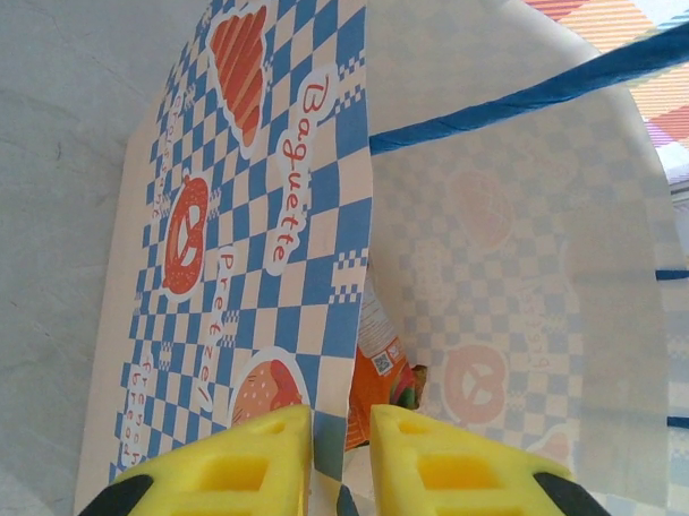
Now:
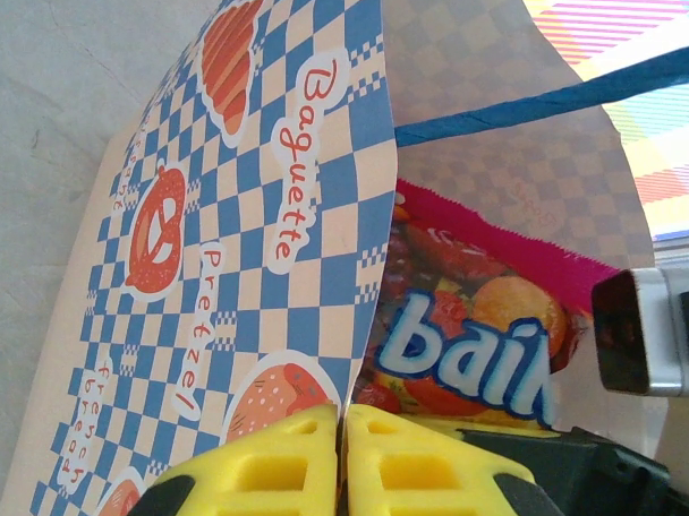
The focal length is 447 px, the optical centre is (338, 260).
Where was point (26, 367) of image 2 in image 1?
[79, 360]
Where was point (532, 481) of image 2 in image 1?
on the gripper
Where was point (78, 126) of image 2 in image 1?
[95, 132]
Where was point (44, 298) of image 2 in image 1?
[86, 296]
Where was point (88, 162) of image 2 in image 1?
[109, 166]
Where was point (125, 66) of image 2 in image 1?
[131, 68]
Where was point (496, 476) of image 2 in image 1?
on the gripper
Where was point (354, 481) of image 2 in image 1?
on the gripper
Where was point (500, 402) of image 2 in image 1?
moved
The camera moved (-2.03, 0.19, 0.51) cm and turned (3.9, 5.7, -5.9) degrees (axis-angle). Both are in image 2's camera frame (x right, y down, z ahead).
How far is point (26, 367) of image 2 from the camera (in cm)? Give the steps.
In image 1: (79, 360)
Lens distortion: small
Corrected for the turn = (79, 360) rotated by (-3.9, -5.7, 5.9) degrees = (-1, 368)
Parallax in x = -1 − 26 = -27 px
Pixels from centre = -1 − 338 = -339 px
Depth = (focal length × move right − pixels from centre × move ahead) / parallax = (447 × (-2.03) − (-339) × 0.51) / (-27) = (-907.41 − (-172.89)) / (-27) = -734.52 / (-27) = 27.2 cm
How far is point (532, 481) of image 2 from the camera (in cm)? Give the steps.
In image 1: it moves with the camera, so can't triangulate
Depth ≈ 6.2 cm
